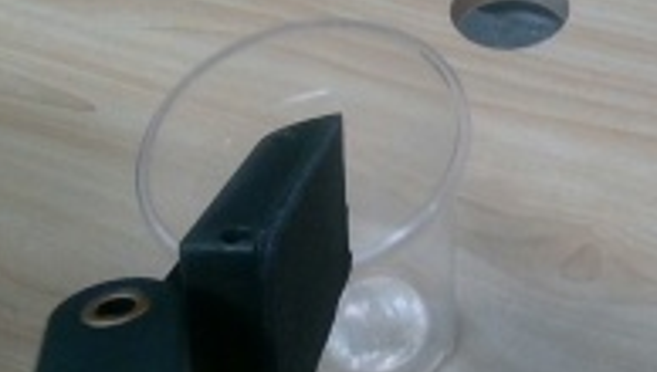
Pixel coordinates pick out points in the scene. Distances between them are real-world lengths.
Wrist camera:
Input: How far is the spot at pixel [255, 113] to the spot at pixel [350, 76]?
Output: 2.5 cm
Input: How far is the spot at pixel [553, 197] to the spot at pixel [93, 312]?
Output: 19.6 cm
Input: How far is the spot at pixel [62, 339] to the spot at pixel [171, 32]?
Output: 28.1 cm
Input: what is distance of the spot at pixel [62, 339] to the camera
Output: 6.9 cm
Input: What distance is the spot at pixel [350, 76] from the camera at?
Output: 18.3 cm
